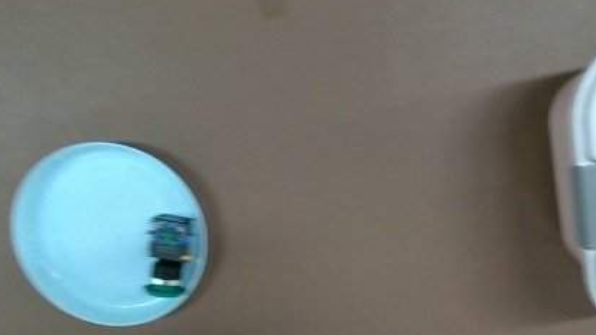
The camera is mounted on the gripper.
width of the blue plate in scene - 19.0 centimeters
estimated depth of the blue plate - 56.1 centimeters
